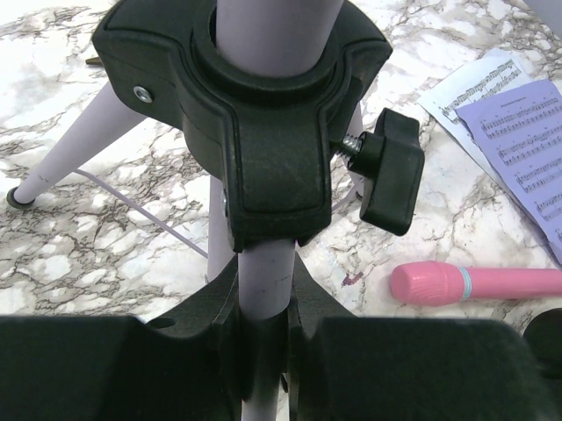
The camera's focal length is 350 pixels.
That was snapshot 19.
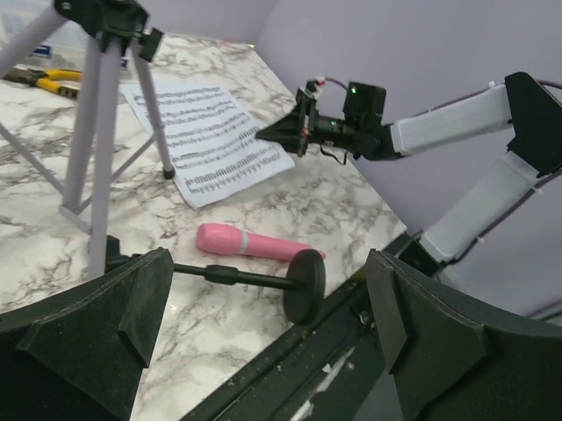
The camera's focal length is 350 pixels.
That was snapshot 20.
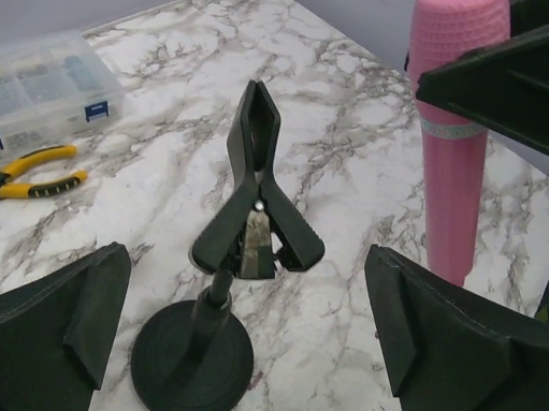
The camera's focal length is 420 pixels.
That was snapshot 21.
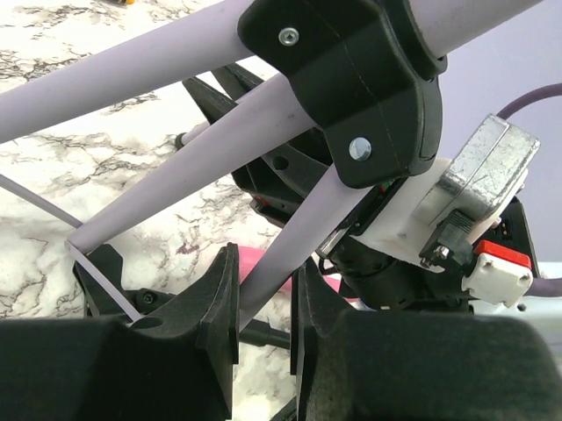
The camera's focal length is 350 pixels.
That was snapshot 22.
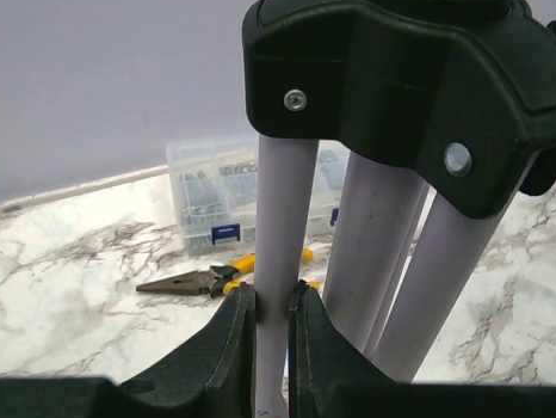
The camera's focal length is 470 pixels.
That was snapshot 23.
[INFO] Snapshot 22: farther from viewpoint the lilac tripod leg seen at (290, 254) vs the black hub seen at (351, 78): the lilac tripod leg
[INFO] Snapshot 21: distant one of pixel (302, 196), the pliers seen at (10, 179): pixel (302, 196)
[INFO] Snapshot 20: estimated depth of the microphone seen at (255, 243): 52.8 centimetres
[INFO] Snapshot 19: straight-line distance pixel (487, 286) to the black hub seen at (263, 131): 36.2 centimetres
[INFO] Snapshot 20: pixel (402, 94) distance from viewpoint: 83.2 centimetres
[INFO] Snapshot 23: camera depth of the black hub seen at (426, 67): 7.6 centimetres
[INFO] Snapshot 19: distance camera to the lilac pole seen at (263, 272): 7.8 centimetres
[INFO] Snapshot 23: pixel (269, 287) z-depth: 13.0 centimetres
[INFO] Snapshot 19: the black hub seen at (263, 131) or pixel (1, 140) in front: the black hub seen at (263, 131)
